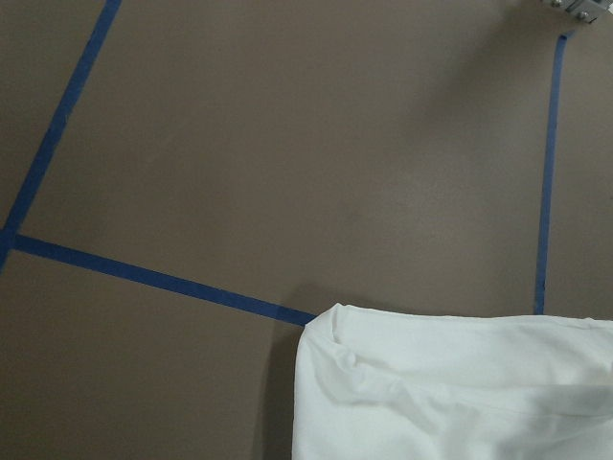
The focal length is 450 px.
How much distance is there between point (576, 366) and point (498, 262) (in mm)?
106

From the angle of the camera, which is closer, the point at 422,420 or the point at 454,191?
the point at 422,420

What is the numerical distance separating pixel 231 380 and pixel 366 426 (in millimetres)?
99

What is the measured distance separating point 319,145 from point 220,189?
0.087m

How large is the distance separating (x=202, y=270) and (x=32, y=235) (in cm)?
11.0

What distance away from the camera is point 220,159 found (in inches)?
13.02

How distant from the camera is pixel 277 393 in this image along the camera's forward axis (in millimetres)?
303

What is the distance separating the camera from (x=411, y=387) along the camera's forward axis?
1.066 ft

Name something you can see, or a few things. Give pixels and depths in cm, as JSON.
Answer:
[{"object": "shirt", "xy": [460, 393], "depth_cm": 33.4}]

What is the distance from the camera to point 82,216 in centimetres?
29.8

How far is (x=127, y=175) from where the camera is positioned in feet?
1.020

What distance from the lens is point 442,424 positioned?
0.325m

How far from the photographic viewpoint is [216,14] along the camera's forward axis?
0.358 meters

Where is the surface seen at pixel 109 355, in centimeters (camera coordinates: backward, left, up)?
(-28.3, 12.5, -7.8)

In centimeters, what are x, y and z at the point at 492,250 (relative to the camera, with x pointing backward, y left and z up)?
(-37.3, -15.6, -1.5)

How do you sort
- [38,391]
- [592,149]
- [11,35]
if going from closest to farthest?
1. [38,391]
2. [11,35]
3. [592,149]

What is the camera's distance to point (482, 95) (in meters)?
0.408

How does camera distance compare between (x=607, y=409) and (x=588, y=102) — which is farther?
(x=588, y=102)
